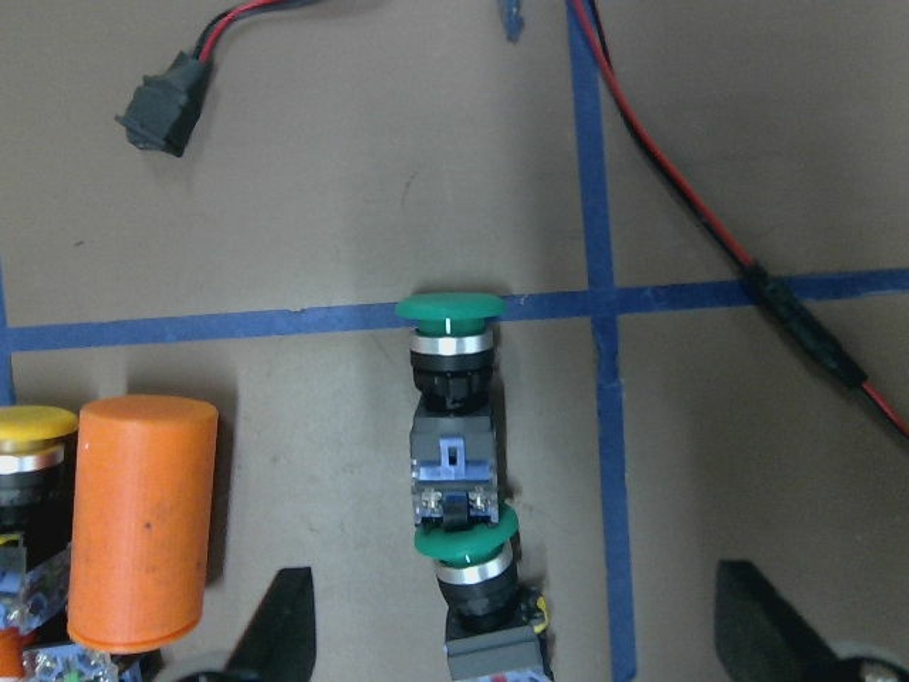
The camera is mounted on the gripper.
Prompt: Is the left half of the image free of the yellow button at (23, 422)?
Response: no

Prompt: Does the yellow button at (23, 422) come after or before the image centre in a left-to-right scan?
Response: before

